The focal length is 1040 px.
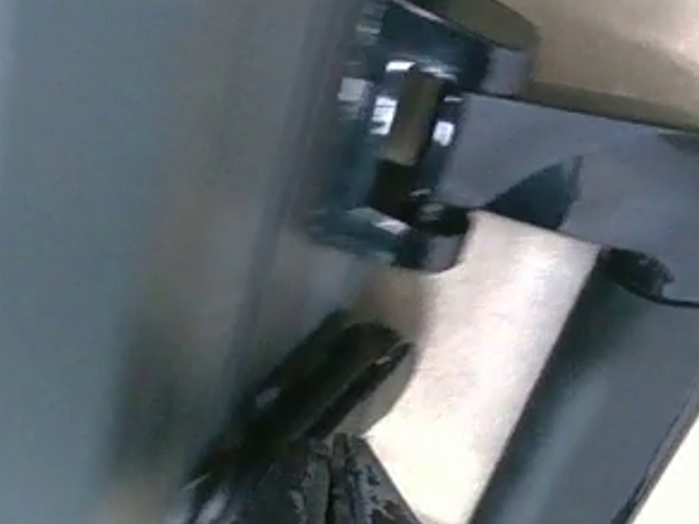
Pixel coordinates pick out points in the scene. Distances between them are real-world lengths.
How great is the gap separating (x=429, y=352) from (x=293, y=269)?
59 millimetres

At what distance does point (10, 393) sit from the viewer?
122 millimetres

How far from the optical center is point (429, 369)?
0.652ft

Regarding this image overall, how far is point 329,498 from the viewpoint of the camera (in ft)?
0.376

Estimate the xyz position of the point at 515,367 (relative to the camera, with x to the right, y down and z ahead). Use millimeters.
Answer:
(30, 19, 191)

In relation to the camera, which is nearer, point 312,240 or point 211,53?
point 211,53

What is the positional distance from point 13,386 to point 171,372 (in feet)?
0.060

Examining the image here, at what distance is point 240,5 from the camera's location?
0.331 ft

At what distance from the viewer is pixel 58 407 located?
12.0cm

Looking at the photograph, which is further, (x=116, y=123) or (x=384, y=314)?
(x=384, y=314)

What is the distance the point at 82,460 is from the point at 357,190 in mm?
49

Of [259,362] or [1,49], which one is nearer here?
[1,49]

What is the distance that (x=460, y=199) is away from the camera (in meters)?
0.138

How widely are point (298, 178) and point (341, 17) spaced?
0.022 metres

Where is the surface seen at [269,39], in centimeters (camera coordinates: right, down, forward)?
(-0.8, -2.3, 11.0)

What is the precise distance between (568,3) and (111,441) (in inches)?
3.70

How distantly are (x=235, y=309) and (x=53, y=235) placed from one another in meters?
0.030

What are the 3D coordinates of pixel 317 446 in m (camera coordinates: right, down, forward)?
(-0.004, 0.024, 0.136)

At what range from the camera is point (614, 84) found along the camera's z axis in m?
0.161

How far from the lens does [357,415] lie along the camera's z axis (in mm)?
171

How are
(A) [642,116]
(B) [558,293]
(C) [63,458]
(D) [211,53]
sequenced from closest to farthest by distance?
(D) [211,53], (C) [63,458], (A) [642,116], (B) [558,293]

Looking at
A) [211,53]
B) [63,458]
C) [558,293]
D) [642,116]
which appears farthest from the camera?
[558,293]

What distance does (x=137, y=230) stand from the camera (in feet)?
0.346
